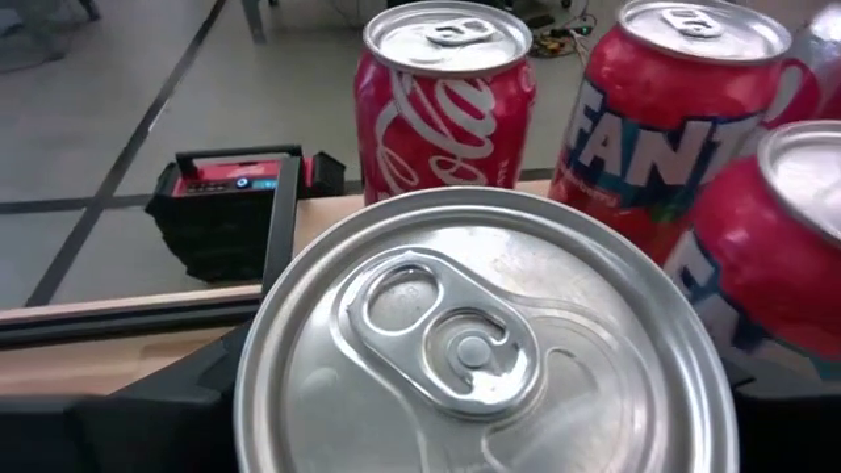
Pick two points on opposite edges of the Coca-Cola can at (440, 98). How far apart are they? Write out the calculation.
Actual size ~ 5.9 cm
Edge pixels: (354, 105), (535, 91)
Size in pixels = sqrt((535 - 354)**2 + (105 - 91)**2) = 182 px
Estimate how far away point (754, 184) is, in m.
0.10
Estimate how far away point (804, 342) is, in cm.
9.1
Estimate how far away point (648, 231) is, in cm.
17.9
